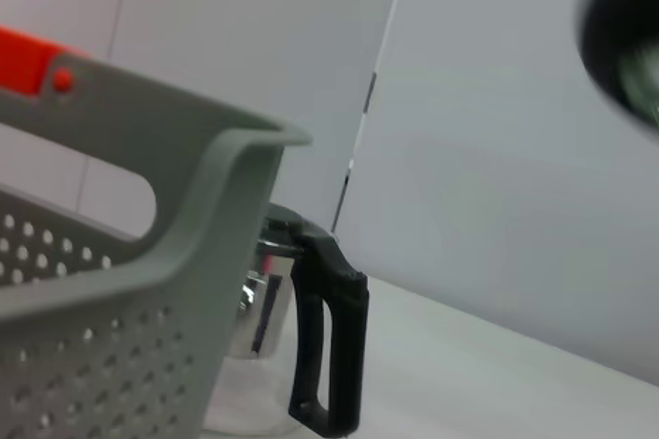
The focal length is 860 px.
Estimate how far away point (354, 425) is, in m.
0.471
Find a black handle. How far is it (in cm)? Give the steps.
Pixel: (324, 278)
Opposite edges: (327, 438), (331, 237)
Size in the image = sqrt((331 - 327)**2 + (438 - 237)**2) = 201 px
Actual size ~ 11.0 cm
Depth = focal length * actual size / size in the image = 860 * 11.0 / 201 = 47.1 cm
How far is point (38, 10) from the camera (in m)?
0.485
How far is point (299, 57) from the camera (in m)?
0.750
